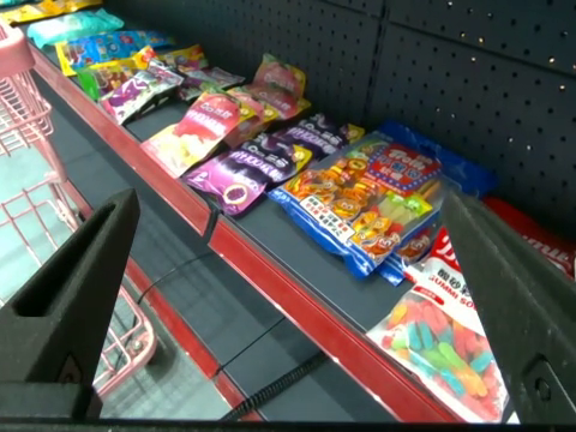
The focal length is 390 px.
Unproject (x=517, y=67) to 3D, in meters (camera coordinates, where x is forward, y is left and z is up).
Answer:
(0.444, -0.245, 0.159)

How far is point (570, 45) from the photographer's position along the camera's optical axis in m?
0.403

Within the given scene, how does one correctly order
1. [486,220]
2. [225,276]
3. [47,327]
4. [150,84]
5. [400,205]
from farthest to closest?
[225,276] > [150,84] > [400,205] > [486,220] > [47,327]

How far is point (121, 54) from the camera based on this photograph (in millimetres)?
820

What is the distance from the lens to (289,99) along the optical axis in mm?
684

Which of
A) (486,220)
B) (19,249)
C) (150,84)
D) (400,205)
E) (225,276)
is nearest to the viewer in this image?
(486,220)

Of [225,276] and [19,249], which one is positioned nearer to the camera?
[225,276]

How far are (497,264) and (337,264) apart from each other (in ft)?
1.131

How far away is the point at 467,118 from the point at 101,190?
3.248ft

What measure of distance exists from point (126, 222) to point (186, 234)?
0.921 meters

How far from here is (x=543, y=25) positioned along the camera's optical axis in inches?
16.18

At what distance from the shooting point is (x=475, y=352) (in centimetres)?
36.0

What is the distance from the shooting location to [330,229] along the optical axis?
0.434m

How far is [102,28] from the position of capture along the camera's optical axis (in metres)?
0.925

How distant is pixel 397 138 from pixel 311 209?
19.4 centimetres

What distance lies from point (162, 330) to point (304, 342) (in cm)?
33.1

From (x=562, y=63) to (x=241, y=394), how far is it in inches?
27.09

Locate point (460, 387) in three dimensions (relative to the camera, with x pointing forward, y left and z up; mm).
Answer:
(349, -146, -146)

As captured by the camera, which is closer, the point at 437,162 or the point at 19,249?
the point at 437,162

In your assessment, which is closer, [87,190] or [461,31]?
[461,31]

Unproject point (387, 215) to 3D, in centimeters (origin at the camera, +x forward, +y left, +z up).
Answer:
(44.8, -10.9, 0.0)

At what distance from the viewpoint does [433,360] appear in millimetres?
361

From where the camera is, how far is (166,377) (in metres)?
0.847
